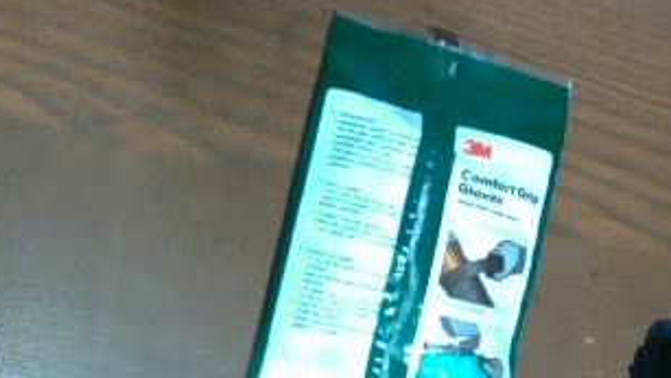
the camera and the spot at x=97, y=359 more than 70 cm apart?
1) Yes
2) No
2) No
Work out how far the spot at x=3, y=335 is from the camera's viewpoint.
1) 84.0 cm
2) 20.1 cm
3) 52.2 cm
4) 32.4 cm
4) 32.4 cm
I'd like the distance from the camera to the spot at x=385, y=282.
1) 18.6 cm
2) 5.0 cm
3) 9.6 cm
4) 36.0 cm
4) 36.0 cm
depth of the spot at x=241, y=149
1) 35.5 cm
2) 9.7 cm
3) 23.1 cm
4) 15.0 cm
1) 35.5 cm
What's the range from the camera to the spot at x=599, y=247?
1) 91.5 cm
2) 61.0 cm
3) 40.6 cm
3) 40.6 cm
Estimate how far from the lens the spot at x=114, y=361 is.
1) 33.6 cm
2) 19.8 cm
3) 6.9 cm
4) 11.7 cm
1) 33.6 cm
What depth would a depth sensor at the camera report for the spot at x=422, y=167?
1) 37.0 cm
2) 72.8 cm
1) 37.0 cm
